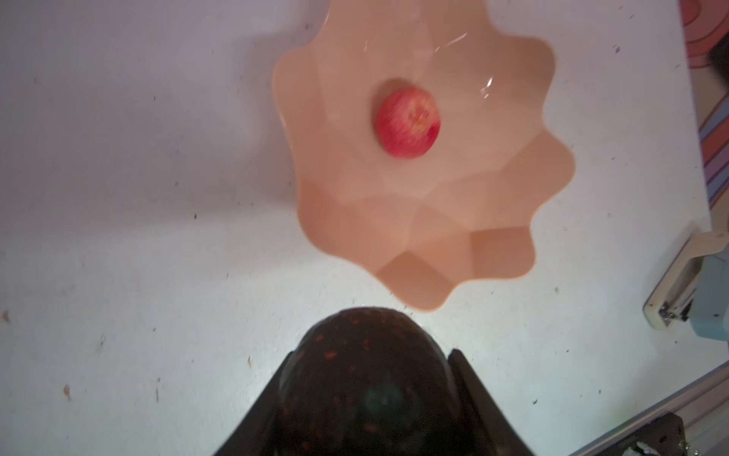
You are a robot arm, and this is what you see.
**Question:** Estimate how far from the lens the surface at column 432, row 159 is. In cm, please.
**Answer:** 25.9 cm

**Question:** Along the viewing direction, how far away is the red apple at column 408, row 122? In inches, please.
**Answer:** 8.1 in

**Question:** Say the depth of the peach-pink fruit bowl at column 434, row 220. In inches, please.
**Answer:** 9.7 in

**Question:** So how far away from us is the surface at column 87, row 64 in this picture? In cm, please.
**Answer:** 19.2 cm

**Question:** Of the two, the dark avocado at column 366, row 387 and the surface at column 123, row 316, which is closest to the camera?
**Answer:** The dark avocado at column 366, row 387

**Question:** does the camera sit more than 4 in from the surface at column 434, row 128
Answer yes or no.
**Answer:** Yes

